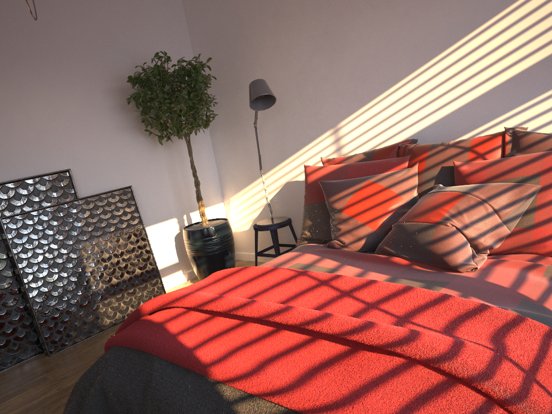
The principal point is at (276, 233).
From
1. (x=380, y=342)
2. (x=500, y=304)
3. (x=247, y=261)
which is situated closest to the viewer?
(x=380, y=342)

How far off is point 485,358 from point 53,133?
3.42 meters

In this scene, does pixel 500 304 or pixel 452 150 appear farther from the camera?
pixel 452 150

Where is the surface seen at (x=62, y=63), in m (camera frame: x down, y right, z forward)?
(-1.30, -1.64, 3.67)

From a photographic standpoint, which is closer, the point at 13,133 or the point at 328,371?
the point at 328,371

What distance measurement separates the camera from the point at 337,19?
344cm

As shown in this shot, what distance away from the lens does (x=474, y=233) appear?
217 cm

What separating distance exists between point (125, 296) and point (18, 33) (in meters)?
2.08

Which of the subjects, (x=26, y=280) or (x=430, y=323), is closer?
(x=430, y=323)

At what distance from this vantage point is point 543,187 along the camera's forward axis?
2224mm

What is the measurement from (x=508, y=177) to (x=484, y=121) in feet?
2.41

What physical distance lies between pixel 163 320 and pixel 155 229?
226 cm

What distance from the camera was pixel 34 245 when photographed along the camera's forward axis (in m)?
3.37

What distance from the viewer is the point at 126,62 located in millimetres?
4055

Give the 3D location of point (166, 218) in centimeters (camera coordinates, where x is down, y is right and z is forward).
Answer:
(-14, -100, 438)

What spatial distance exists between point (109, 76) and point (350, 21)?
1.99m

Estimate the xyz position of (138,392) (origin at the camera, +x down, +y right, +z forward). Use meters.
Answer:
(0.64, -0.55, 1.91)

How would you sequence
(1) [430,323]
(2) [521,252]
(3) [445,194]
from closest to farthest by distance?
1. (1) [430,323]
2. (2) [521,252]
3. (3) [445,194]

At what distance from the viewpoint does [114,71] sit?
3.97 meters

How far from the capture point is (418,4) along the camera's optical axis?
9.95 feet

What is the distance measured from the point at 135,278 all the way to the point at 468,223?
267 cm

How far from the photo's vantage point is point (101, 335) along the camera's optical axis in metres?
3.59

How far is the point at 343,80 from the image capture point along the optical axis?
3.55 m
